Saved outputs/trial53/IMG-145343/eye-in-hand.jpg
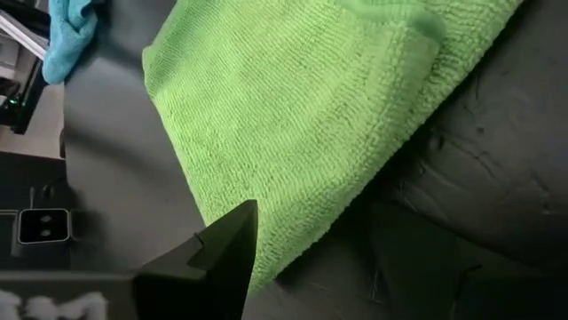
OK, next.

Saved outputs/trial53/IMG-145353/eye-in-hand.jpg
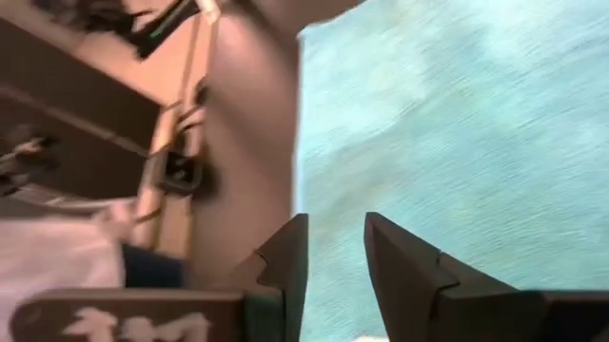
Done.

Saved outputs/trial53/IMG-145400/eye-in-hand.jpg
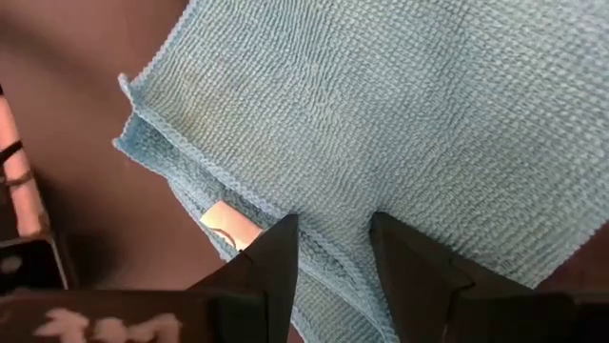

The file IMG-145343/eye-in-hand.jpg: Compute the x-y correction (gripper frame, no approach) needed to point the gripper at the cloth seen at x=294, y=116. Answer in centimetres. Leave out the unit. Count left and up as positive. (+0.7, +2.9)
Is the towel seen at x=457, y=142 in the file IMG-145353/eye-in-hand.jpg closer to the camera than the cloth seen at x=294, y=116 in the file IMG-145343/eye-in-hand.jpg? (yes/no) no
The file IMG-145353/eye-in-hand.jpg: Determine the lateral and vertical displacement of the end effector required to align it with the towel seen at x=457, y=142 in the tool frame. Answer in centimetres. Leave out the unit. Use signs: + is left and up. (-8.1, +0.6)
